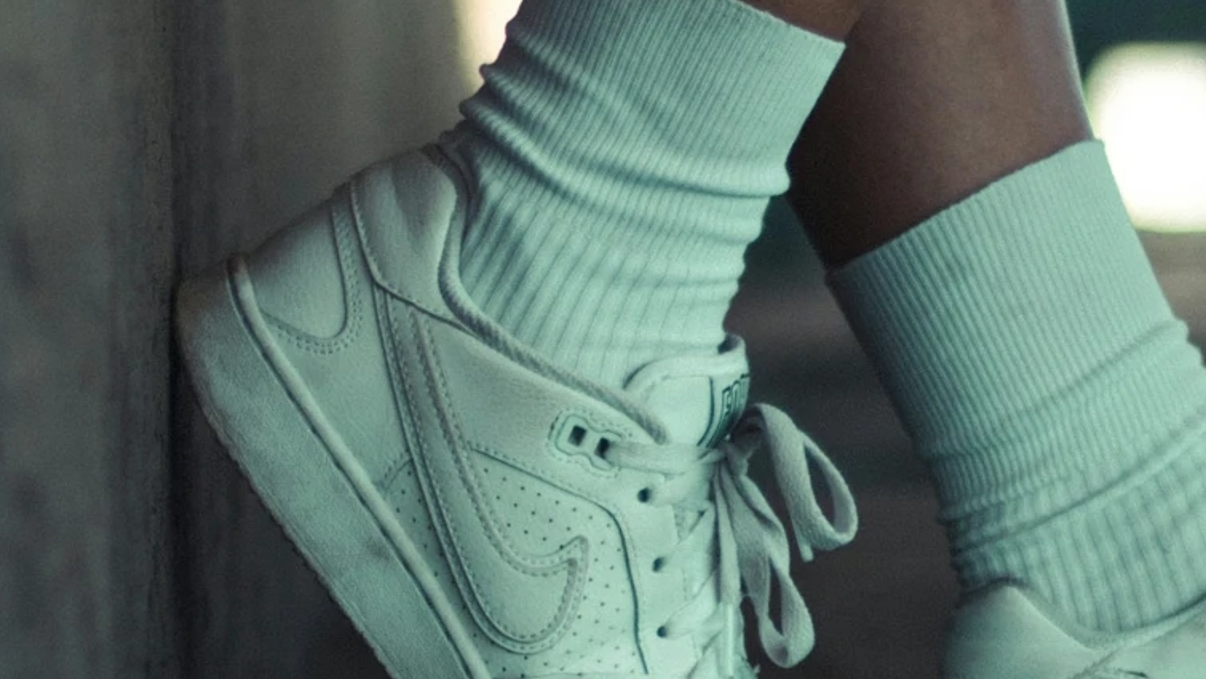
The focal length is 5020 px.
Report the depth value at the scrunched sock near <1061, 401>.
Approximately 1.45m.
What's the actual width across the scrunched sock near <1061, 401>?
Approximately 0.08m.
